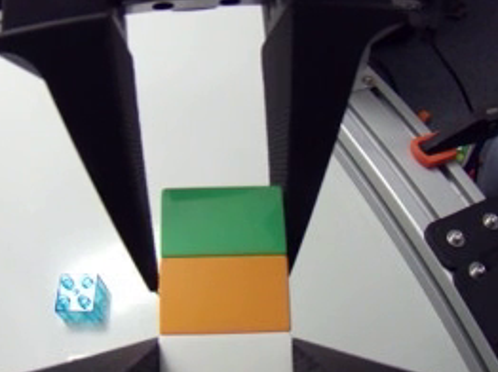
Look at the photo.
the orange brick @ [225, 293] major axis length ... 3.0 cm
distance the orange brick @ [225, 293] to the dark green brick @ [225, 221] ... 1.8 cm
the white square @ [225, 371] depth ... 9.6 cm
distance from camera to the dark green brick @ [225, 221] ... 10.8 cm
gripper opening for the orange brick @ [225, 293] ... 1.8 cm
